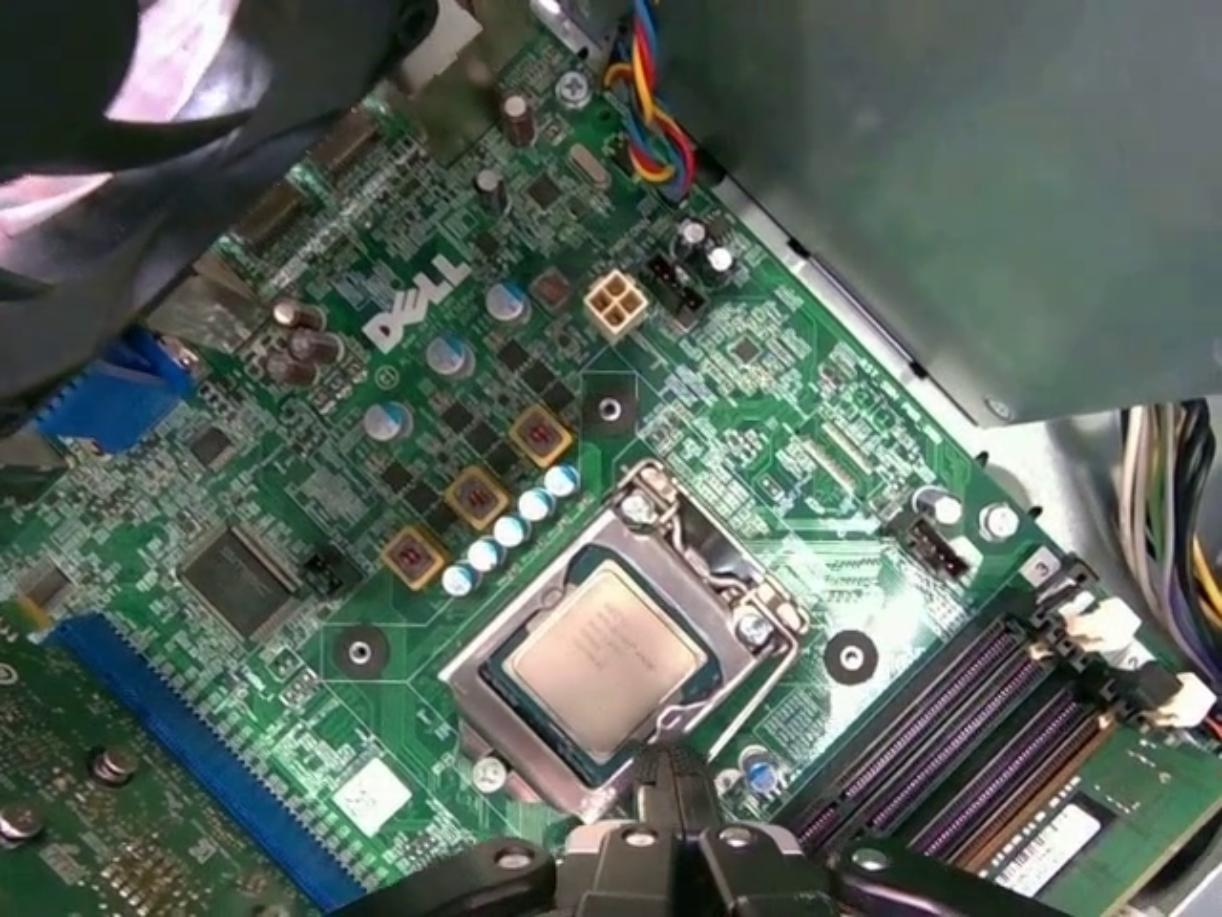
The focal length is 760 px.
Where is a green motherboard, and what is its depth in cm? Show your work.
Position in the image: (226, 543)
Edges: (256, 774), (781, 262)
Apparent span = √((781 − 256)² + (774 − 262)²) = 733 px
True span ≈ 16.0 cm
Distance from the camera = focal length × true span / apparent span = 760 × 16.0 / 733 = 16.6 cm
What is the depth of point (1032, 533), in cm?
16.5
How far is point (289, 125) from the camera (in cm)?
11.1
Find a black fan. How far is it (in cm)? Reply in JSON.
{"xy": [291, 65], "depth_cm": 10.6}
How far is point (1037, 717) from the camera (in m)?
0.16
